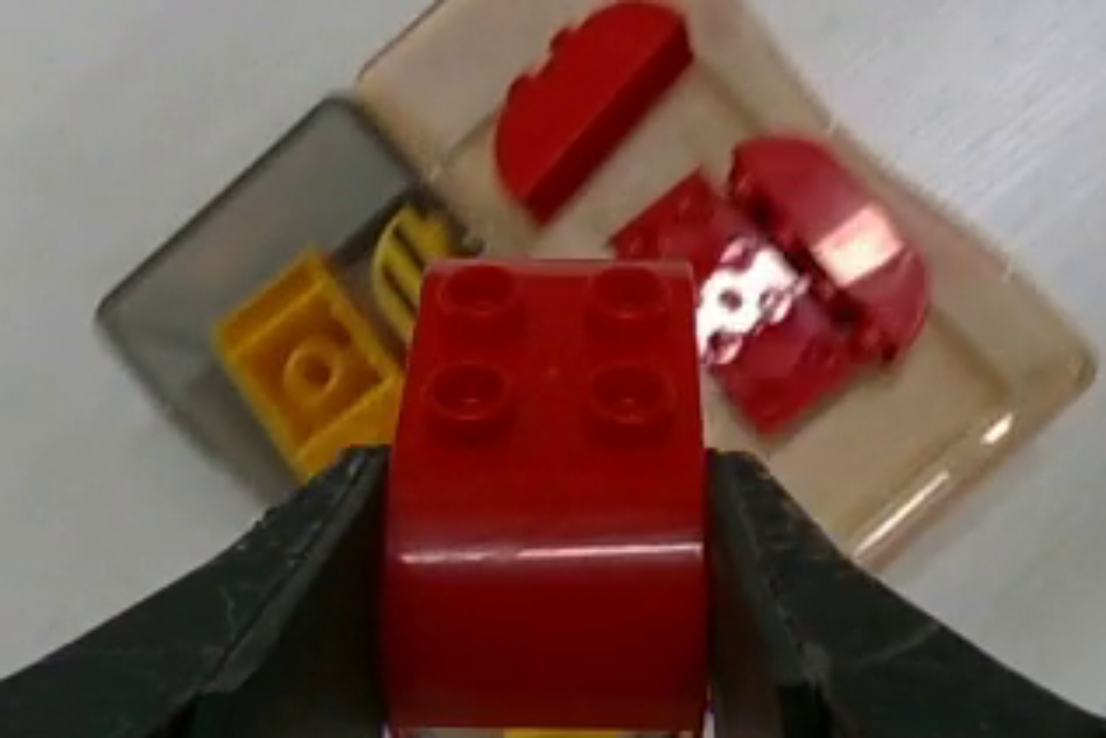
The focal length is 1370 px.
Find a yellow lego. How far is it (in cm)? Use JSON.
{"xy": [302, 358], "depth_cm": 32.5}
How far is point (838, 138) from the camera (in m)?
0.354
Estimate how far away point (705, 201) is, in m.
0.336
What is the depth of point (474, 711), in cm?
13.2
